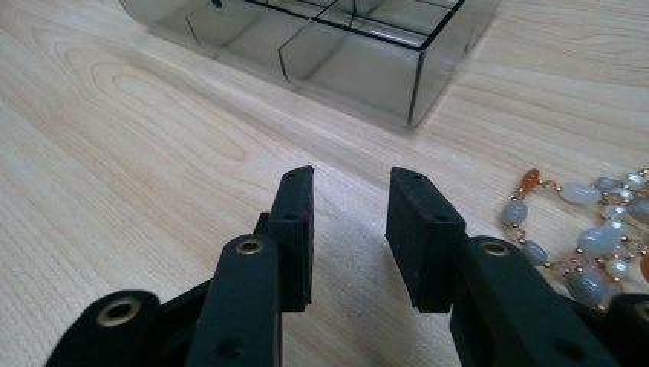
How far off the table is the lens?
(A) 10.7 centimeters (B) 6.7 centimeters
(A) 10.7 centimeters
